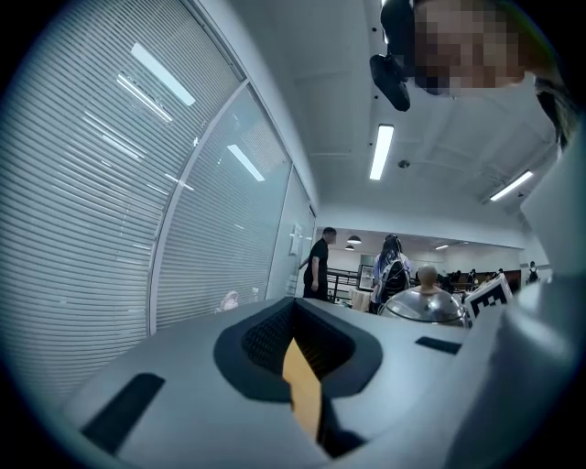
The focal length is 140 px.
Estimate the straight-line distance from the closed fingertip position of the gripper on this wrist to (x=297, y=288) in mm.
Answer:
2619

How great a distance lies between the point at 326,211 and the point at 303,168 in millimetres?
1874

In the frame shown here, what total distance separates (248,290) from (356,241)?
4.426 m

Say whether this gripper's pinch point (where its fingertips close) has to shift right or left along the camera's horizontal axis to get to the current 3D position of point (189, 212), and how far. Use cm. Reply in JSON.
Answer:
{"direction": "left", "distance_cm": 51.6}

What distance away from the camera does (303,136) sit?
2015 millimetres

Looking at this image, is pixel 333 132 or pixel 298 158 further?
pixel 333 132

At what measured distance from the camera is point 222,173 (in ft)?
2.411

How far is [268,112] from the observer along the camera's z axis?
1.006m

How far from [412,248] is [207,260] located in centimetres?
636.2

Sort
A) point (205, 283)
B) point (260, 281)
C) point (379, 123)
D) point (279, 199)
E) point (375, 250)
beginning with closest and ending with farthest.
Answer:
point (205, 283) → point (260, 281) → point (279, 199) → point (379, 123) → point (375, 250)

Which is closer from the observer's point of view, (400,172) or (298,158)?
(298,158)

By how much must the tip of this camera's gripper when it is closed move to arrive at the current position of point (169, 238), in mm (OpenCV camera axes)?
(-559, -26, 386)

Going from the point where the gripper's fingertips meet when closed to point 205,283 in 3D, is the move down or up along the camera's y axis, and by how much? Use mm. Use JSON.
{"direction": "down", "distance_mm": 241}

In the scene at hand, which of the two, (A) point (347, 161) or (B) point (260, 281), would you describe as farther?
(A) point (347, 161)

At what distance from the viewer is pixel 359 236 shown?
15.477 ft

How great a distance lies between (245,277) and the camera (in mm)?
1052

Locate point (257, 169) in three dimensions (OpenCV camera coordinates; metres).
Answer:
(-0.291, -0.517, 1.060)

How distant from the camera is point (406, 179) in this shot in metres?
2.881

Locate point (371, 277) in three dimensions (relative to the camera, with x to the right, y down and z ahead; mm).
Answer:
(1475, 843, 2340)

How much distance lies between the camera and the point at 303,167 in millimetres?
2147

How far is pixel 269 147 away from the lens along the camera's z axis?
3.854ft

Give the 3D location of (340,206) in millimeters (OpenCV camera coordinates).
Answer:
(1317, -732, 3721)

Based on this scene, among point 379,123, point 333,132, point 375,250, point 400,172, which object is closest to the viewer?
point 379,123

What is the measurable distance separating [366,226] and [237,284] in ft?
11.446

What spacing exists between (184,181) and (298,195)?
5.695 ft

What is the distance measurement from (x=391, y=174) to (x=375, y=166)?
1466 millimetres

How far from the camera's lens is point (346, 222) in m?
3.604
